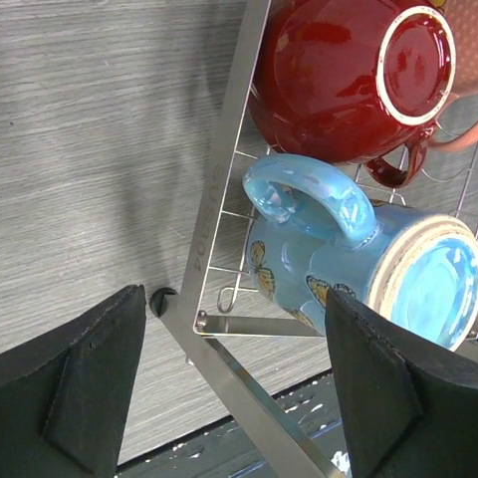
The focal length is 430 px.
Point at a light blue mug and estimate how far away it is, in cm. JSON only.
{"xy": [388, 253], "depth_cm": 19.3}
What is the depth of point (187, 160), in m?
0.307
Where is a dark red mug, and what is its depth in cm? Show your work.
Position in the image: (354, 77)
Edge pixels: (261, 47), (444, 105)
Apparent size = sqrt((444 - 261)^2 + (105 - 47)^2) = 192 px
Physical size ≈ 10.3 cm
Depth = focal length * physical size / apparent size = 430 * 10.3 / 192 = 23.1 cm
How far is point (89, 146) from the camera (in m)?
0.275
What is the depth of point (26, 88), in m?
0.251
